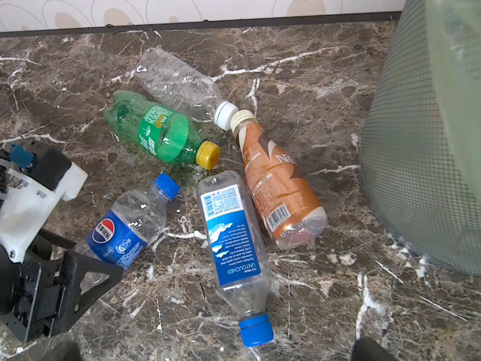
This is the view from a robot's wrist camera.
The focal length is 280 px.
Depth comparison between the blue cap seen at x=257, y=328 and the green bottle seen at x=142, y=121: which is farther?
The green bottle
What is the real-world size of the green bottle seen at x=142, y=121 at its longest?
About 152 millimetres
the blue-capped bottle seen at x=240, y=262 broader than 90 millimetres
Nope
Tell me the width of the green bottle seen at x=142, y=121 in the real world.
About 56 millimetres
Find the real distance, not the image one, between the blue-capped bottle seen at x=240, y=262 and the green bottle seen at x=142, y=121.
About 196 millimetres
